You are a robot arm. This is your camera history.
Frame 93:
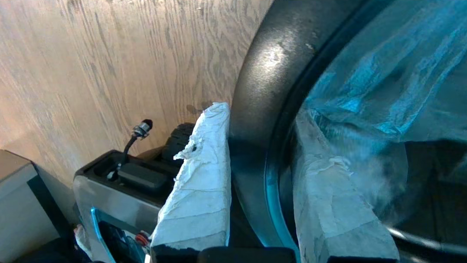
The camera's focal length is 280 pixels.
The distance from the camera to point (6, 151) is 1399 mm.
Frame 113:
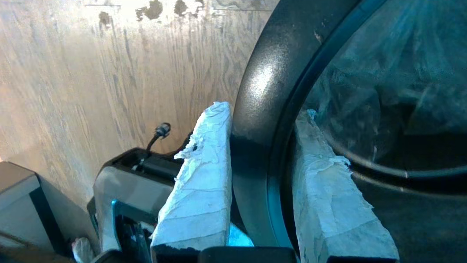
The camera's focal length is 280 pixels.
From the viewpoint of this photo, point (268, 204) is 125 mm away.
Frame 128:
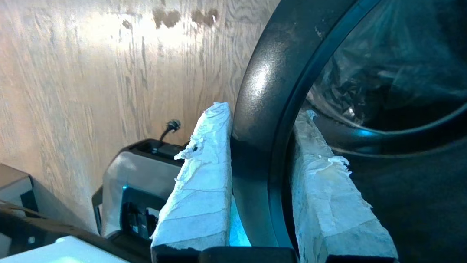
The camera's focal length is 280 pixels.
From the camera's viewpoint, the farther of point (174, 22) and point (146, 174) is point (174, 22).
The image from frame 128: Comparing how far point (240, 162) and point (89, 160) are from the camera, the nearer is point (240, 162).
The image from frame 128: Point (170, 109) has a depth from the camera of 858 mm.
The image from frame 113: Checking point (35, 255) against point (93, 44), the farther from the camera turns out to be point (93, 44).
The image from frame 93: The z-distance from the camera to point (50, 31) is 734 mm.
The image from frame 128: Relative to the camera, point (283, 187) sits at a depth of 124 mm.
